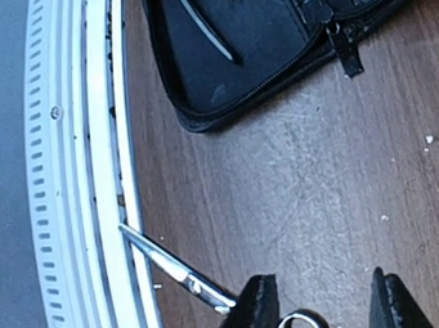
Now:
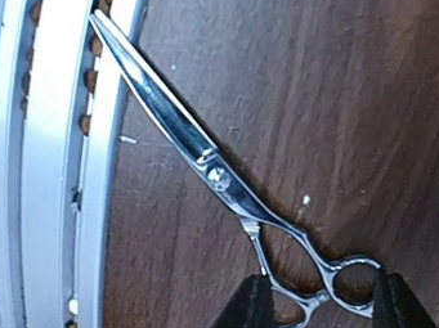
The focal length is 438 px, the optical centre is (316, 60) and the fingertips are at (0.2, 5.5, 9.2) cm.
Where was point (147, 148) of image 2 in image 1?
[166, 287]
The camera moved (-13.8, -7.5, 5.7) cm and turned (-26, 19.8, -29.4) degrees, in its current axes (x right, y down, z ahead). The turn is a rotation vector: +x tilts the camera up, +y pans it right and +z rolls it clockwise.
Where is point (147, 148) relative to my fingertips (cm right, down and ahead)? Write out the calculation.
Same point in image 1: (166, 287)
Lens distortion: too large to triangulate
Estimated depth ≈ 14.8 cm
Right of the camera ≈ -6.1 cm
Down from the camera ≈ 3.2 cm
From the fingertips = (right, down, depth) - fingertips = (-6.1, 3.2, 14.8) - (0.2, 5.5, 9.2) = (-6.3, -2.3, 5.6) cm
If I closed now, would that point be between the fingertips? no
